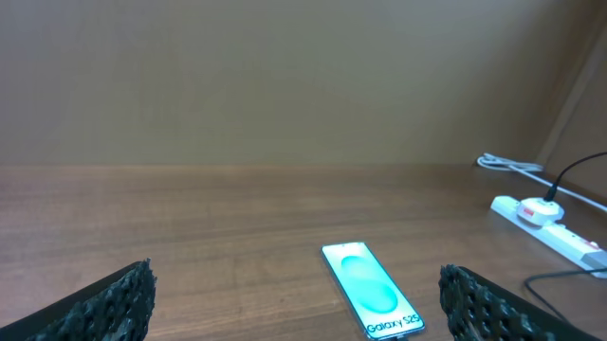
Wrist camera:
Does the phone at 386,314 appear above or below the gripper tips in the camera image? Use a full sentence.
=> The phone at 386,314 appears below the gripper tips in the camera image.
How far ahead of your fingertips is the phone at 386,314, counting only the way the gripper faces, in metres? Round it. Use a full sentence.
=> Looking down the gripper's axis, the fingertips are behind the phone at 386,314 by 0.16 metres.
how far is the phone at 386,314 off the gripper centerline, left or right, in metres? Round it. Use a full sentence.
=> The lateral move that lines the hand up with the phone at 386,314 is 0.09 metres right.
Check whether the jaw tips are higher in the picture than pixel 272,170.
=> No.
